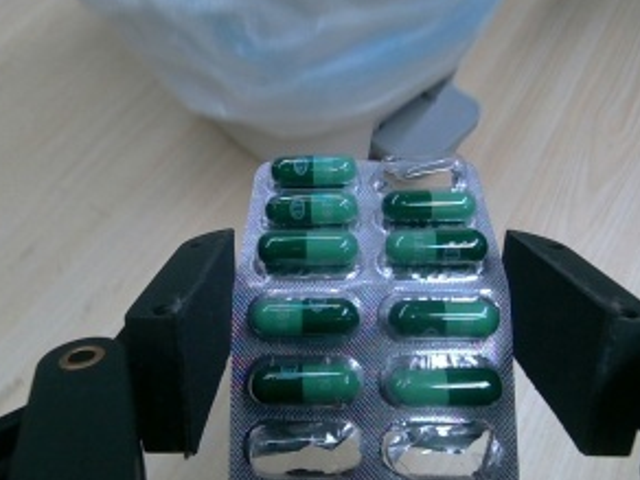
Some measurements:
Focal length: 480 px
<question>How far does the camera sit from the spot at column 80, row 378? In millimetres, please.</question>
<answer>Around 62 millimetres</answer>
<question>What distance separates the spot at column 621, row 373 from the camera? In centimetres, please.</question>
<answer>Around 6.8 centimetres</answer>
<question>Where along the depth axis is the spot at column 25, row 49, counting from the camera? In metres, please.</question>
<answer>Around 0.376 metres</answer>
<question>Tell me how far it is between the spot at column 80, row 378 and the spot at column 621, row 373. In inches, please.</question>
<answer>Around 2.9 inches</answer>
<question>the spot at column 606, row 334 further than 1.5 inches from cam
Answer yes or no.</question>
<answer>Yes</answer>
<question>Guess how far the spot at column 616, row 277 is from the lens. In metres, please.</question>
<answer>Around 0.265 metres</answer>
